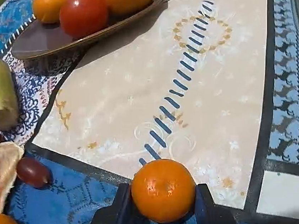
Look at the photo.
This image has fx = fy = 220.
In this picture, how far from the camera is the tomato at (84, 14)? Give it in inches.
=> Roughly 6.5in
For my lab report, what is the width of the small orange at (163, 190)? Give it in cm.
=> Roughly 3.3cm
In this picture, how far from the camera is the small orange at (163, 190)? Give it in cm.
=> Roughly 10.5cm
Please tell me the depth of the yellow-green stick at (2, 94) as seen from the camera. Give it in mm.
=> Roughly 162mm
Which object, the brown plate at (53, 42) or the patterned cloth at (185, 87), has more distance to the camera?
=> The brown plate
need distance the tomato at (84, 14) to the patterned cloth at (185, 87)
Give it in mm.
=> Roughly 114mm
